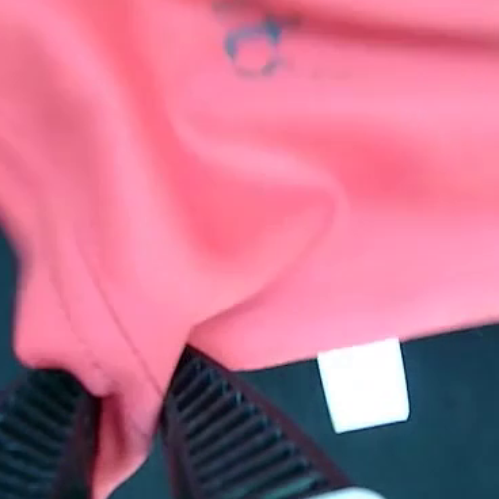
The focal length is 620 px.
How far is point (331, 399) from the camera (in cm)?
18.7
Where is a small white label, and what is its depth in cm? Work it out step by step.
Position in the image: (364, 385)
Edge pixels: (324, 394), (405, 379)
Apparent span = sqrt((405 - 324)**2 + (394 - 379)**2) = 82 px
Real span ~ 2.4 cm
Depth = focal length * real span / apparent span = 620 * 2.4 / 82 = 18.1 cm
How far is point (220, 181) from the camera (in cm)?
14.5
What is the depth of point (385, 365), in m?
0.18
